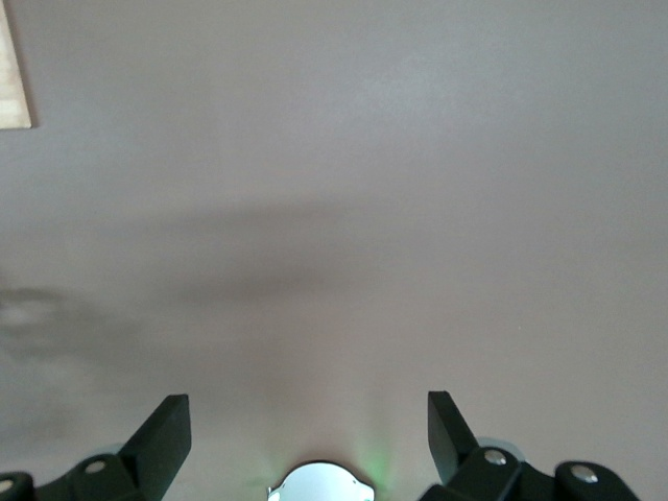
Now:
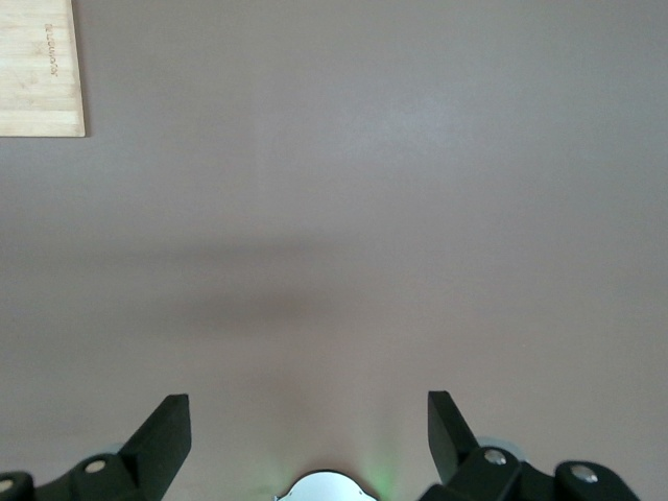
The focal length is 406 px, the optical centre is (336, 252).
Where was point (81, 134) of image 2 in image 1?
[27, 125]
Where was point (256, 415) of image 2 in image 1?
[243, 410]
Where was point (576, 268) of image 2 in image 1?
[574, 243]
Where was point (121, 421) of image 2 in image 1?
[107, 421]
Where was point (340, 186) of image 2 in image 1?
[314, 167]
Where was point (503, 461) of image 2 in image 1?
on the gripper
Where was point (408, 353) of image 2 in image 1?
[397, 340]
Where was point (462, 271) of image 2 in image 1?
[451, 253]
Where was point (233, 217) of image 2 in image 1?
[201, 207]
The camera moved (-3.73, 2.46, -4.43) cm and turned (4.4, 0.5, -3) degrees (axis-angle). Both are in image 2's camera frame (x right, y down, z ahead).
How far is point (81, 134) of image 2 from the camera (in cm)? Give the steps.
In image 1: (27, 125)
Lens distortion: small
With the camera's turn undone = (27, 125) rotated by (-4.4, -0.5, 3) degrees = (34, 142)
Shift in x = 34 - 81 = -47 px
Pixels from centre = 34 - 336 = -302 px
Depth = (focal length * move right - pixels from centre * move ahead) / shift = (406 * (-3.73) - (-302) * (-4.43)) / (-47) = (-1514.38 - 1337.86) / (-47) = -2852.24 / (-47) = 60.7 cm
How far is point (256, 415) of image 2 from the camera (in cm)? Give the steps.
In image 1: (243, 410)
Lens distortion: small
With the camera's turn undone = (243, 410) rotated by (-4.4, -0.5, 3) degrees = (227, 442)
Shift in x = 227 - 256 = -29 px
Pixels from centre = 227 - 336 = -109 px
Depth = (focal length * move right - pixels from centre * move ahead) / shift = (406 * (-3.73) - (-109) * (-4.43)) / (-29) = (-1514.38 - 482.87) / (-29) = -1997.25 / (-29) = 68.9 cm
